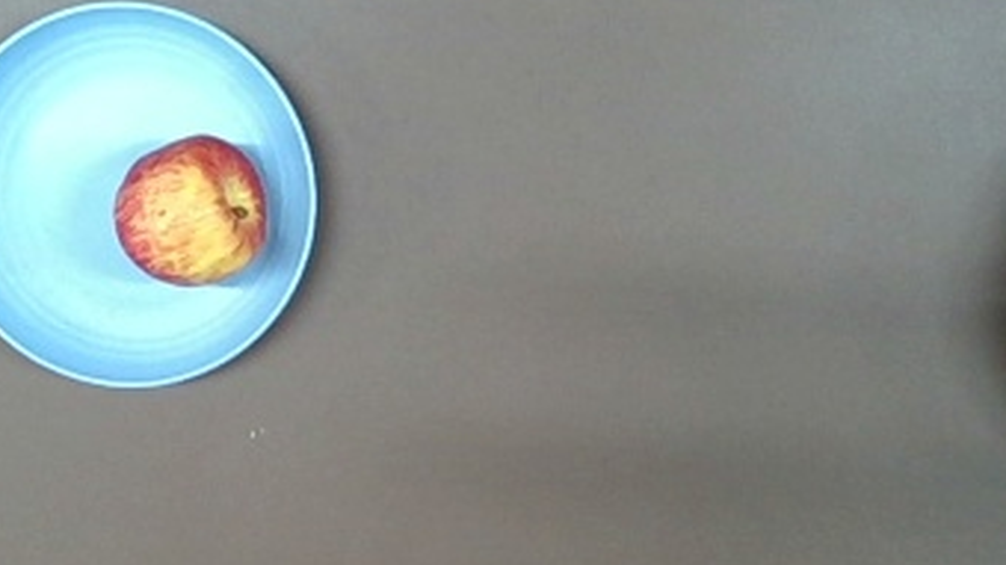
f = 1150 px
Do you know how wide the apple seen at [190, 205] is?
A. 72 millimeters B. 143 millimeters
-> A. 72 millimeters
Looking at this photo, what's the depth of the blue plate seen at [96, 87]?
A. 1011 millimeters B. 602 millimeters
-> B. 602 millimeters
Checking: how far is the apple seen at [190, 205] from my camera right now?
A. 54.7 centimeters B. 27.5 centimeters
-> A. 54.7 centimeters
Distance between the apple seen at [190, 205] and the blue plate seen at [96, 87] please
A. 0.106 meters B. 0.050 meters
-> A. 0.106 meters
